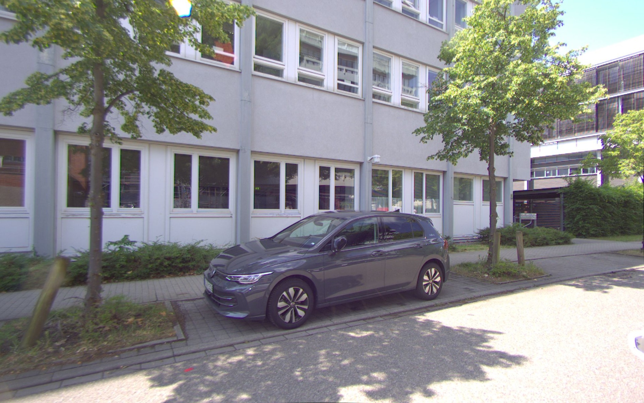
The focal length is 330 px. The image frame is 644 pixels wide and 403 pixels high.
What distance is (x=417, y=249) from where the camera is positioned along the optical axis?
5.47 meters

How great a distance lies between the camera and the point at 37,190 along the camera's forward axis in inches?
289

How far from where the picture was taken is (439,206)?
14.7 metres

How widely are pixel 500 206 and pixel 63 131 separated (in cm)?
1791

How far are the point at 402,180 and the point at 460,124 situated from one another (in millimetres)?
6057

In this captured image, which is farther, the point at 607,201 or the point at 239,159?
the point at 607,201

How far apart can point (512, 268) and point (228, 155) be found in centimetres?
797

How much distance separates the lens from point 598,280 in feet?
23.7

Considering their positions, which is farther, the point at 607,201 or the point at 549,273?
the point at 607,201

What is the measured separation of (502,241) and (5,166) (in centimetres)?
1966

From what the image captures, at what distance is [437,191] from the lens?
14.6m

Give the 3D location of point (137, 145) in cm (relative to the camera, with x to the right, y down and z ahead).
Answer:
(-490, -145, 862)

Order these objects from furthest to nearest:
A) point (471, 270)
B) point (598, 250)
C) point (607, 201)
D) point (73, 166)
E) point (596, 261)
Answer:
point (607, 201), point (73, 166), point (598, 250), point (596, 261), point (471, 270)

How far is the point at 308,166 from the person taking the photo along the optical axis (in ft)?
36.9

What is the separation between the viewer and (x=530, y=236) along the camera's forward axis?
44.4 ft

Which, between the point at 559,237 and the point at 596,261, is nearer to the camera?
the point at 596,261

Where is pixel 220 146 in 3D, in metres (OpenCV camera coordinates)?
(-3.00, -1.58, 9.49)

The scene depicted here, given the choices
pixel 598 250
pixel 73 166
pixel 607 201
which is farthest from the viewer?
pixel 607 201

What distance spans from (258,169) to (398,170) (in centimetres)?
772

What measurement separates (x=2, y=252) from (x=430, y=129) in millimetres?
9944

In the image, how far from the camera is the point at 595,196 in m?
18.1

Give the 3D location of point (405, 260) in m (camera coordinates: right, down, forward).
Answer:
(1.28, 0.85, 5.20)

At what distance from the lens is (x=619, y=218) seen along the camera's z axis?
20031 millimetres
